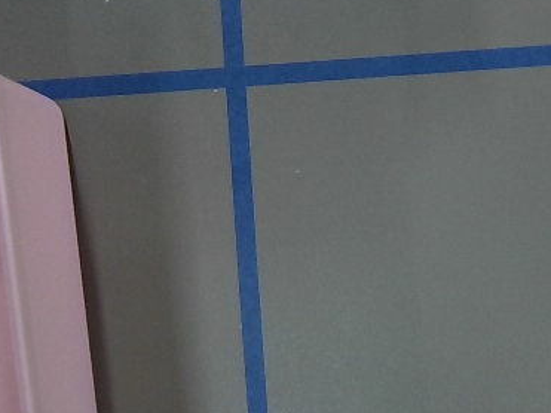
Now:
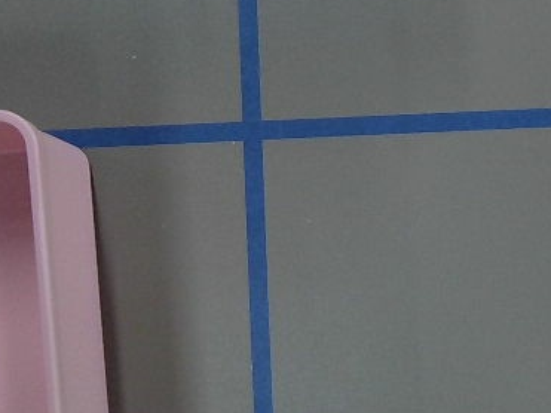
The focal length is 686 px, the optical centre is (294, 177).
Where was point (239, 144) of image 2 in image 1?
[222, 92]
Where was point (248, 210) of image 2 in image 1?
[233, 161]
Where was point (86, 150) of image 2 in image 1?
[60, 102]
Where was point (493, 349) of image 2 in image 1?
[496, 303]
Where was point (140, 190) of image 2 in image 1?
[118, 143]
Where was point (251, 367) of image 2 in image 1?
[241, 326]
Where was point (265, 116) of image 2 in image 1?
[248, 61]
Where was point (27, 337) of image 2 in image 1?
[5, 300]
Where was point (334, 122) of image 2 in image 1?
[323, 66]
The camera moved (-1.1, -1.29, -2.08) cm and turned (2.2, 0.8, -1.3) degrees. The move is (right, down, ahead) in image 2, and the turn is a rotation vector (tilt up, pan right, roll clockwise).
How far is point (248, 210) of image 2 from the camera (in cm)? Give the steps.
Match in image 1: (233, 161)
Lens distortion: small
Without the rotation = (233, 161) rotated by (-2.2, -0.8, 1.3) degrees = (223, 186)
Disparity in x = 223 - 248 = -25 px
Pixels from centre = 223 - 294 = -71 px
Depth = (focal length * move right - pixels from centre * move ahead) / disparity = (686 * (-1.1) - (-71) * (-2.08)) / (-25) = (-754.6 - 147.68) / (-25) = -902.28 / (-25) = 36.1 cm
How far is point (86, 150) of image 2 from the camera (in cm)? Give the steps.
Match in image 1: (60, 102)
Lens distortion: small
Without the rotation = (60, 102) rotated by (-2.2, -0.8, 1.3) degrees = (52, 123)
Disparity in x = 52 - 86 = -34 px
Pixels from centre = 52 - 294 = -242 px
Depth = (focal length * move right - pixels from centre * move ahead) / disparity = (686 * (-1.1) - (-242) * (-2.08)) / (-34) = (-754.6 - 503.36) / (-34) = -1257.96 / (-34) = 37.0 cm
